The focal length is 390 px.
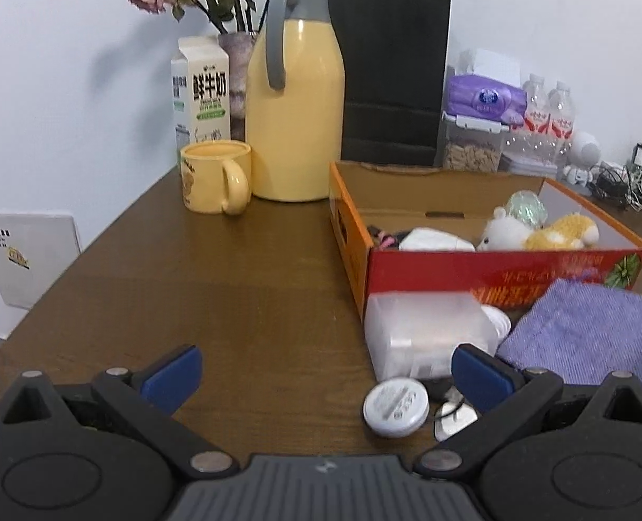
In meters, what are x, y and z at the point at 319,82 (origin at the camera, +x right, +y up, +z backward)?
(-0.003, 0.230, -0.469)

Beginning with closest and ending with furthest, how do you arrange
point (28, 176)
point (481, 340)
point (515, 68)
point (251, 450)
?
point (251, 450) → point (481, 340) → point (515, 68) → point (28, 176)

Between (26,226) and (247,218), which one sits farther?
(26,226)

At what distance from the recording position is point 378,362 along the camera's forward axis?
0.259 meters

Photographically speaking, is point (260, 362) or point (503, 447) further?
point (260, 362)

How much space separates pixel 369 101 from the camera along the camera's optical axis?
605 millimetres

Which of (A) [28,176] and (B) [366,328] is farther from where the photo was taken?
(A) [28,176]

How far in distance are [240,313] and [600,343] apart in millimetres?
281

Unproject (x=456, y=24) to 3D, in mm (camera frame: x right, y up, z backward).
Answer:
(256, 447, -615)

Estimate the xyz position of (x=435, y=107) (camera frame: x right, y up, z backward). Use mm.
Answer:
(188, 253, -594)

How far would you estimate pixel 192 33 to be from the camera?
0.642m

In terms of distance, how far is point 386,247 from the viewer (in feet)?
1.290

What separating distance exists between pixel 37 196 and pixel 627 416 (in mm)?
1121

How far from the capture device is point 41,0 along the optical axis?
0.574 metres

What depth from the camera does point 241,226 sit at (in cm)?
46.5

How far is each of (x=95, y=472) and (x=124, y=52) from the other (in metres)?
0.848

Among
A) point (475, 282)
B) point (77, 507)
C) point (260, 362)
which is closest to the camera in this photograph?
point (77, 507)

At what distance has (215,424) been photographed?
225mm

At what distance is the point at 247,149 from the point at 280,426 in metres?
0.370

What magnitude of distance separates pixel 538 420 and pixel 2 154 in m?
1.168

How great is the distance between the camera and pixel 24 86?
67.4 cm

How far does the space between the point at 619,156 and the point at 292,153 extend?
78.5 cm

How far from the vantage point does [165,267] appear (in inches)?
14.95
